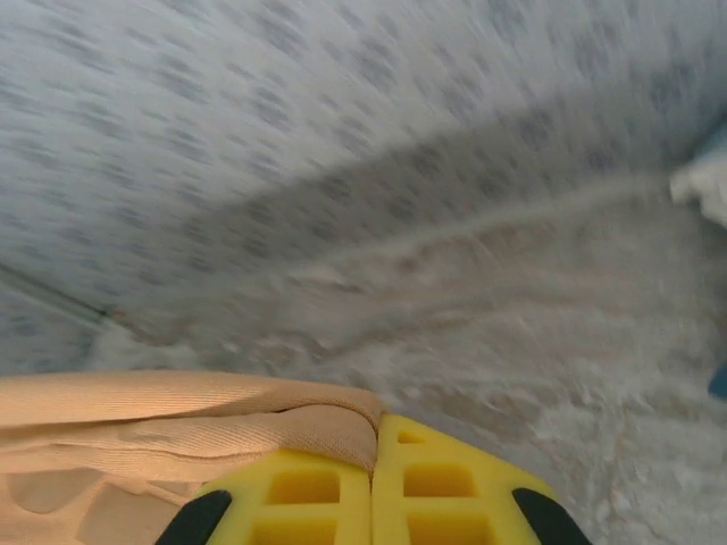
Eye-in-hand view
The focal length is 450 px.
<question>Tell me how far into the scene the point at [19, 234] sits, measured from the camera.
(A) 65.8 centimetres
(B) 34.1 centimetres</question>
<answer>(A) 65.8 centimetres</answer>
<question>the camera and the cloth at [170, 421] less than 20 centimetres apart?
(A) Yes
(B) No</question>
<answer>(A) Yes</answer>
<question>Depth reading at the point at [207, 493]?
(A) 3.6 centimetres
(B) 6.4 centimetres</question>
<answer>(B) 6.4 centimetres</answer>
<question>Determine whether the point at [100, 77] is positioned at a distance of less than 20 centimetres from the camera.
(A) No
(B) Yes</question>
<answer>(A) No</answer>
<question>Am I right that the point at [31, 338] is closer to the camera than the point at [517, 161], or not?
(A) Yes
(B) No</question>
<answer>(B) No</answer>
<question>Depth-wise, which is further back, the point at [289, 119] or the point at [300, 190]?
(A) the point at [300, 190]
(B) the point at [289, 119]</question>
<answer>(A) the point at [300, 190]</answer>
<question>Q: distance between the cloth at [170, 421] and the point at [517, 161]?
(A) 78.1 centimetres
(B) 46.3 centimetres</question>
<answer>(B) 46.3 centimetres</answer>
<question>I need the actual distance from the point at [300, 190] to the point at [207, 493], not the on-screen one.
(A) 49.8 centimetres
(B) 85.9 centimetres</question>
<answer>(A) 49.8 centimetres</answer>
